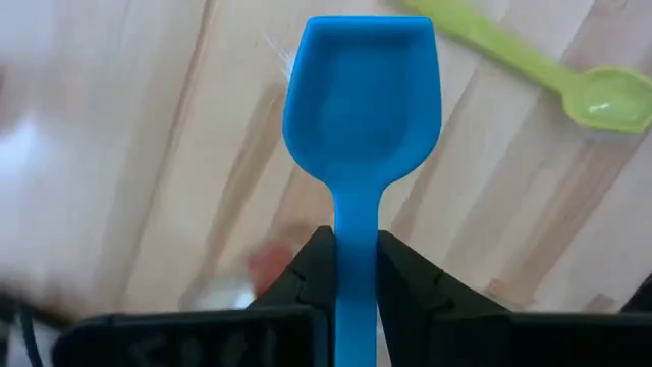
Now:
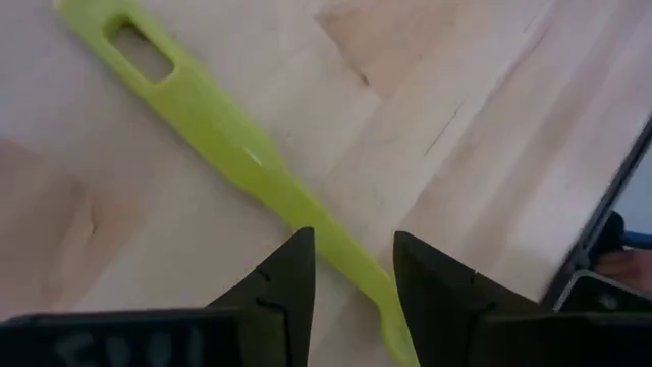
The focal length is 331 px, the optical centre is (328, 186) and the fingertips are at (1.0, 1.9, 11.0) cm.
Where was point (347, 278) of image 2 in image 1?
[534, 74]
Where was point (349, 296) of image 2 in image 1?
[539, 93]
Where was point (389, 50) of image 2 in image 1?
out of view
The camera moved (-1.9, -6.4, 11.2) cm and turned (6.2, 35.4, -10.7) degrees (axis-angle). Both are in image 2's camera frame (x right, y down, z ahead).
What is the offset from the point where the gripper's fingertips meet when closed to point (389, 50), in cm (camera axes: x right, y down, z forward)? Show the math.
Match in image 1: out of view, so can't triangulate
Depth by eye ≈ 14.0 cm
Right of the camera = (x - centre x) × depth / focal length = (389 - 328) × 14.0 / 331 = 2.6 cm
Down from the camera = (y - centre y) × depth / focal length = (50 - 186) × 14.0 / 331 = -5.8 cm
Offset = (right, down, depth) - fingertips = (2.6, -5.8, 14.0) - (1.0, 1.9, 11.0) = (1.6, -7.7, 3.0) cm
Would closing now pinch that exact spot? no
